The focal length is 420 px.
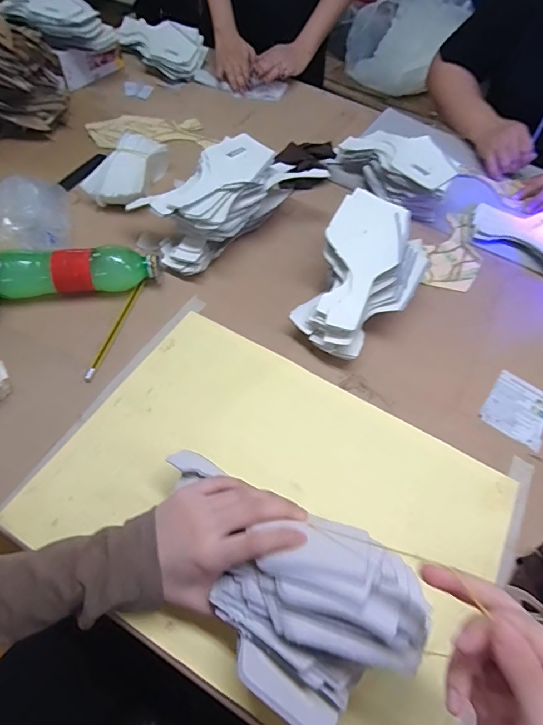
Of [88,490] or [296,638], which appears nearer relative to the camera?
[296,638]

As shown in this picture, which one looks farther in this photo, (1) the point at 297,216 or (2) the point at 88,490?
(1) the point at 297,216

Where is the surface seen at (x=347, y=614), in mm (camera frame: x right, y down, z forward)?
(52, 171, 283)

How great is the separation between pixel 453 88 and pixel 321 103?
0.838 feet

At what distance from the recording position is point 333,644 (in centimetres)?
28.0

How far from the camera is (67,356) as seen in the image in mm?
486

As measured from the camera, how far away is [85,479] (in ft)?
1.41

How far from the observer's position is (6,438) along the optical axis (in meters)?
0.44

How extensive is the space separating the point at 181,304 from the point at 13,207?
23.6cm

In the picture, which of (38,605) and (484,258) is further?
(484,258)

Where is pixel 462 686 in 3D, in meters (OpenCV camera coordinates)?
(0.106, 0.180, 0.232)

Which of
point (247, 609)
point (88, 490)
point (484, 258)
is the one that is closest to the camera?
point (247, 609)

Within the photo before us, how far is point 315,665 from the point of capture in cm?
29.7

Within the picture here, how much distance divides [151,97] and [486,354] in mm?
789

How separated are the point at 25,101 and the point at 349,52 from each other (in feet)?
6.12

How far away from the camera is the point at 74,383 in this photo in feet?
1.56

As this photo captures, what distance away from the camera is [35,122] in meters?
0.68

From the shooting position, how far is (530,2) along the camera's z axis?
730 mm

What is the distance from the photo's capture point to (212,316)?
554mm

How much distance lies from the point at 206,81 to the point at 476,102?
21.00 inches

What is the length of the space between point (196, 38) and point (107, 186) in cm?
49.9

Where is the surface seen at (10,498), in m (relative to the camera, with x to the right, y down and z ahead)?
(-0.257, 0.134, 0.411)

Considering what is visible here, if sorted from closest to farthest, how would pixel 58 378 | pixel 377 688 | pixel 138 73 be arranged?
pixel 377 688, pixel 58 378, pixel 138 73
